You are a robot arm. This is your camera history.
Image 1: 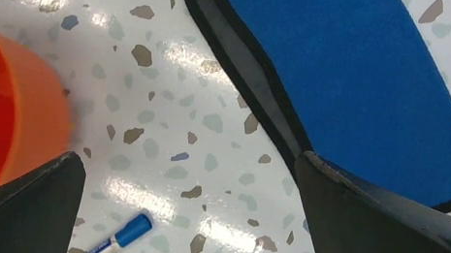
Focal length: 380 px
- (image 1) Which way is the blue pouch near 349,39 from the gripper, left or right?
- right
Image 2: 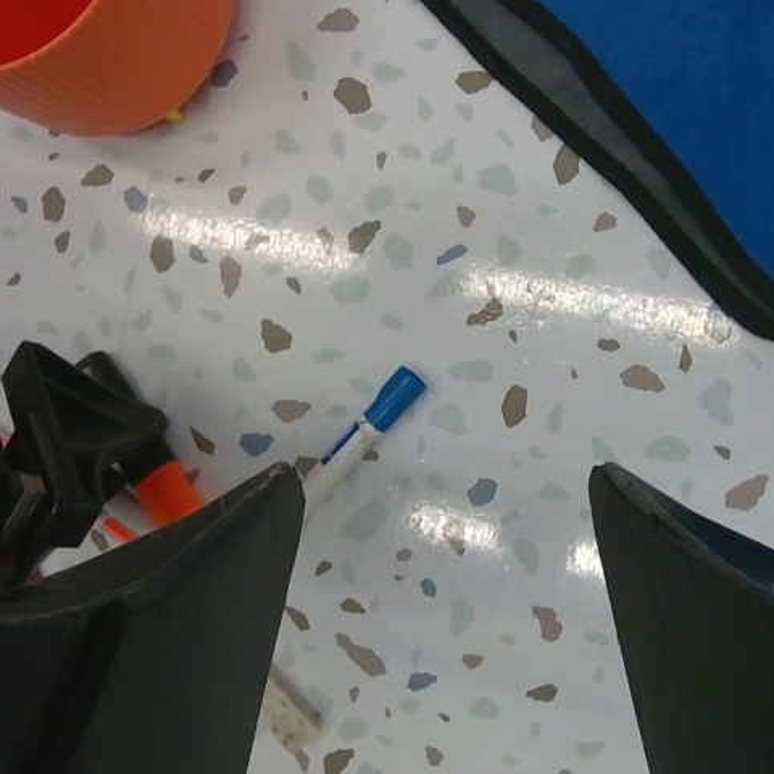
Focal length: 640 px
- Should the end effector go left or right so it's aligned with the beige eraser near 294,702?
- left
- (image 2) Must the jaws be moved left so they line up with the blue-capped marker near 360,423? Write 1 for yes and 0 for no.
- 1
